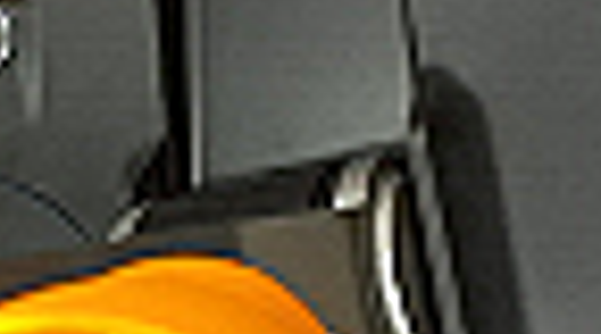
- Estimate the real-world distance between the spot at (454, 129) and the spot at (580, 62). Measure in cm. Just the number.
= 7.3
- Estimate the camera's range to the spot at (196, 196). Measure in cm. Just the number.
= 50.5
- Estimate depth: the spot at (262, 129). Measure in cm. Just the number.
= 55.3
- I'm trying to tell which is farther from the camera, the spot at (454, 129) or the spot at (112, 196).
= spot at (112, 196)
